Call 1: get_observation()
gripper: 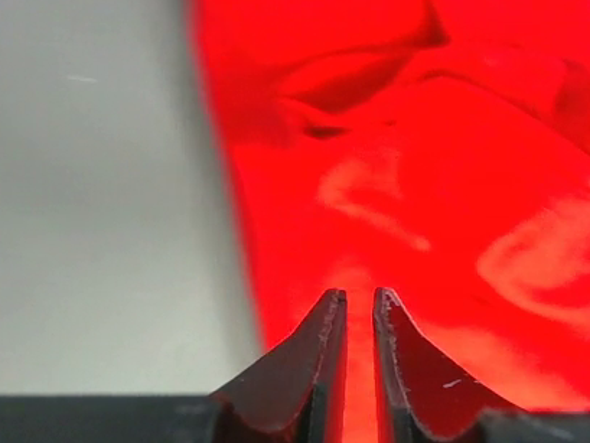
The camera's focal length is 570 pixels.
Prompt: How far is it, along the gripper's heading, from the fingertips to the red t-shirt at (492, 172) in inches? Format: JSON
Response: {"value_in": 2.7}

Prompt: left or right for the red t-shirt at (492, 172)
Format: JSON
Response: {"value": "right"}

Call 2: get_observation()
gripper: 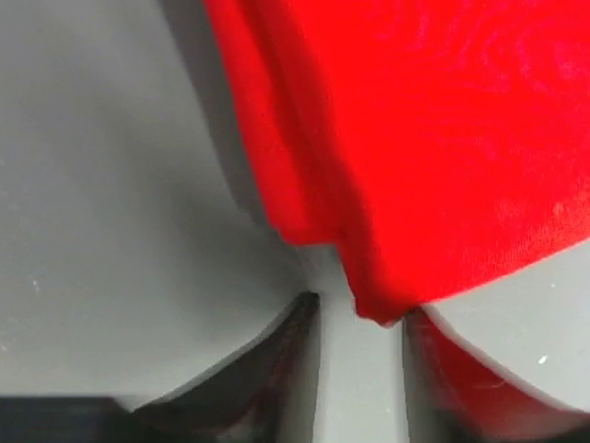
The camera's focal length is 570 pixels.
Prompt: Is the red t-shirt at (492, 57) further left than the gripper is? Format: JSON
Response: {"value": false}

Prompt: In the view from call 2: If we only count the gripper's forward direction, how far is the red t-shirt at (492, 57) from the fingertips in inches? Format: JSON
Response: {"value_in": 1.0}

